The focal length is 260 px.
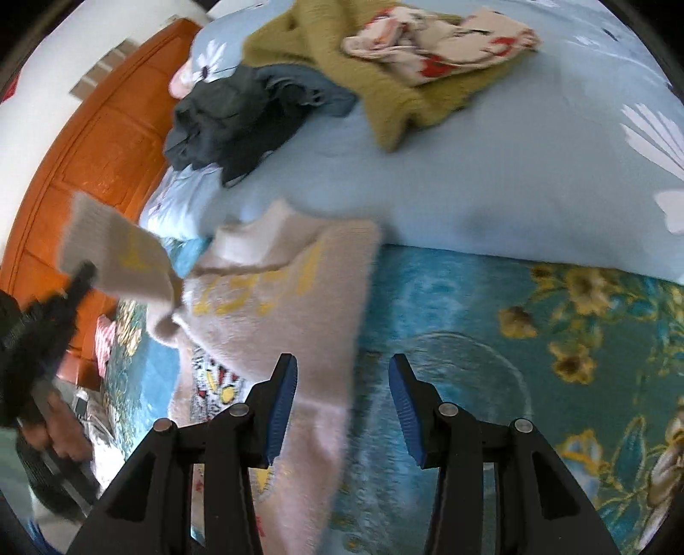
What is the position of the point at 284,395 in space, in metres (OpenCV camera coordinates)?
(-0.021, 0.038, 0.093)

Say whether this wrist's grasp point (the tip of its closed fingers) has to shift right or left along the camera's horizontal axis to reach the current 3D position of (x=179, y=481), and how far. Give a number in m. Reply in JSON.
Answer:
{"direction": "left", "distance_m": 0.048}

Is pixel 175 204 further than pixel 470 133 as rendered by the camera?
Yes

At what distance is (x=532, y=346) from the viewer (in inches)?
5.82

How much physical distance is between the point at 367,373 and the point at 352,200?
0.492 ft

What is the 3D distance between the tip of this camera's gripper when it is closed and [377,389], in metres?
0.09

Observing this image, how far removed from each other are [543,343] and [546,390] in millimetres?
34

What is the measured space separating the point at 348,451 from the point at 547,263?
222 millimetres

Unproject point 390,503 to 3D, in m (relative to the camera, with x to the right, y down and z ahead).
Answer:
(0.040, 0.168, 0.159)

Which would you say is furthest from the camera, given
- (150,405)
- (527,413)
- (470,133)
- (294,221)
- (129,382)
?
(129,382)

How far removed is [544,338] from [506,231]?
0.272 feet

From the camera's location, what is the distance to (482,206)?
16.5 centimetres

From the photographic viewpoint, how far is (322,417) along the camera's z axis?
194mm

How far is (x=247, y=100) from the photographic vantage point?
0.28m

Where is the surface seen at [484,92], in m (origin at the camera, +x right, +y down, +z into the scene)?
(0.139, -0.196, 0.170)

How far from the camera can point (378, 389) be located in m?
0.20

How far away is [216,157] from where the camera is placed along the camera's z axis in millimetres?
343

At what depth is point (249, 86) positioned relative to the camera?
0.891 ft

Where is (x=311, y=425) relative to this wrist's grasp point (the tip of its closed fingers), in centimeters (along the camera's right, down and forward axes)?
(-2.5, 7.0, 6.7)

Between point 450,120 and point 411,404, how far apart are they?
23.6 centimetres

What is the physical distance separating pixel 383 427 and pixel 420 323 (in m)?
0.09

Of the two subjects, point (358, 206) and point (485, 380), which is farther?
point (358, 206)

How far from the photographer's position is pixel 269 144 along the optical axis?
0.33 meters

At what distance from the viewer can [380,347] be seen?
21.0 centimetres

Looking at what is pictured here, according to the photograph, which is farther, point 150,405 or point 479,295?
point 150,405

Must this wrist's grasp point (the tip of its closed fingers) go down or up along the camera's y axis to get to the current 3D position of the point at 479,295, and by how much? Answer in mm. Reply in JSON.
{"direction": "up", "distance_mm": 36}

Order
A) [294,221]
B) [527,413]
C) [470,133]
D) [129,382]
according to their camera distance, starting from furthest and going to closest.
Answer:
[129,382], [294,221], [470,133], [527,413]
